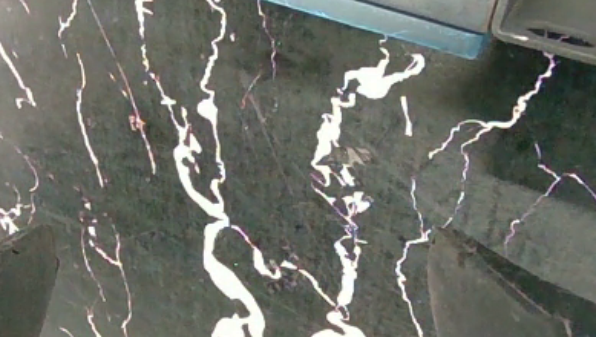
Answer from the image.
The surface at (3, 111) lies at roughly 253 mm from the camera.
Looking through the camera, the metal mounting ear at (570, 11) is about 116 mm away.
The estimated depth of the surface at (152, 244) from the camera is 252 mm.
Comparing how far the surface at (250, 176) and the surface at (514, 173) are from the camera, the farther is the surface at (250, 176).
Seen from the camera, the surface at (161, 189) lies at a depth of 234 mm.
